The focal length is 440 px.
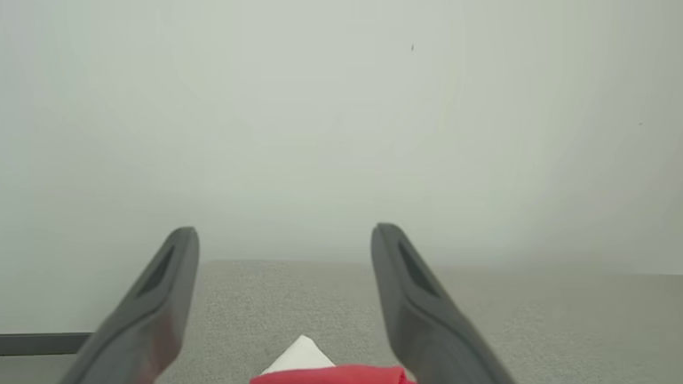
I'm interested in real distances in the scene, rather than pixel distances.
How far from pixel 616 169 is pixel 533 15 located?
1.092ft

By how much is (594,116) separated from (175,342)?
2.583 ft

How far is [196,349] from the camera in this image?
0.313m

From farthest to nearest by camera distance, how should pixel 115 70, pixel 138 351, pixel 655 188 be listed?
pixel 655 188 > pixel 115 70 > pixel 138 351

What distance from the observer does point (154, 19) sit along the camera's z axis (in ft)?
1.632

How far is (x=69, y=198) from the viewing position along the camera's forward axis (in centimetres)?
55.8

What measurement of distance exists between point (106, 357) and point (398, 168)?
2.117ft

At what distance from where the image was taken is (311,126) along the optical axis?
62.4cm

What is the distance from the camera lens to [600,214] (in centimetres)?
85.1

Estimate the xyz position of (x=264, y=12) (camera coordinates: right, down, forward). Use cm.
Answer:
(-9.1, -21.4, 53.2)

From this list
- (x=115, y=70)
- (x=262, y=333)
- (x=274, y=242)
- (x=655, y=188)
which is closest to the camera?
(x=262, y=333)

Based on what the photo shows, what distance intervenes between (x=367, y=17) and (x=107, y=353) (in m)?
0.563

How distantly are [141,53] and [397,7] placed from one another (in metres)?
0.316

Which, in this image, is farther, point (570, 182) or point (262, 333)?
point (570, 182)

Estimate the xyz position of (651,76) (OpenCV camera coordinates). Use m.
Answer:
(0.446, -0.167, 0.729)

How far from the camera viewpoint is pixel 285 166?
0.645 m

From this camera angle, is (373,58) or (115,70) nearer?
(115,70)

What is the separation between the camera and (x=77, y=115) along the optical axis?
51.5 centimetres

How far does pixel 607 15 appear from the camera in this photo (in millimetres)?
657

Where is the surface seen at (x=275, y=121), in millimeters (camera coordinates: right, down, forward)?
(-89, -96, 605)

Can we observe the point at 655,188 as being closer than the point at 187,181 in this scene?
No

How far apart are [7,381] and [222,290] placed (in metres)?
0.496

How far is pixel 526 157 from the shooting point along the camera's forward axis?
2.458 feet
